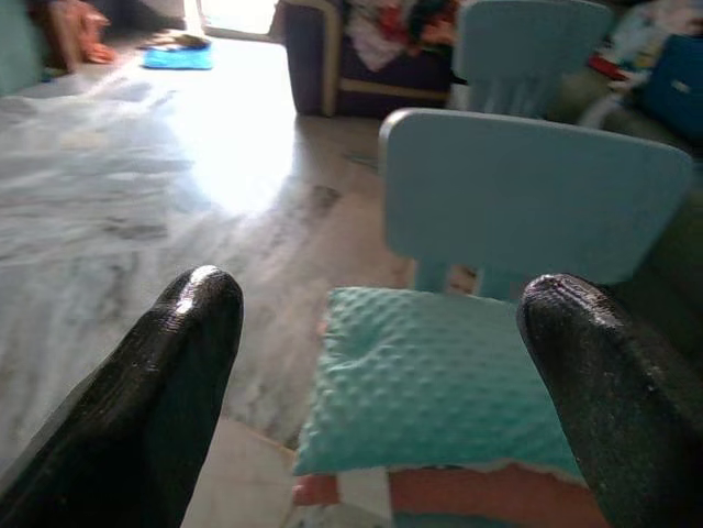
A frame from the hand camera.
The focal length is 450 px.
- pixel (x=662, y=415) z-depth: 6.3 centimetres
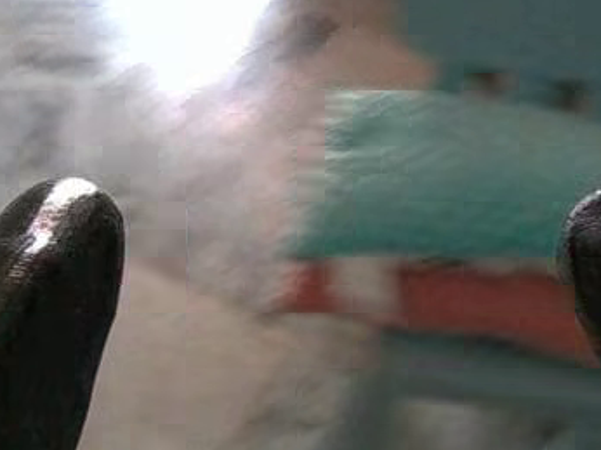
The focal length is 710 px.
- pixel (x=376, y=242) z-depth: 63.6 centimetres
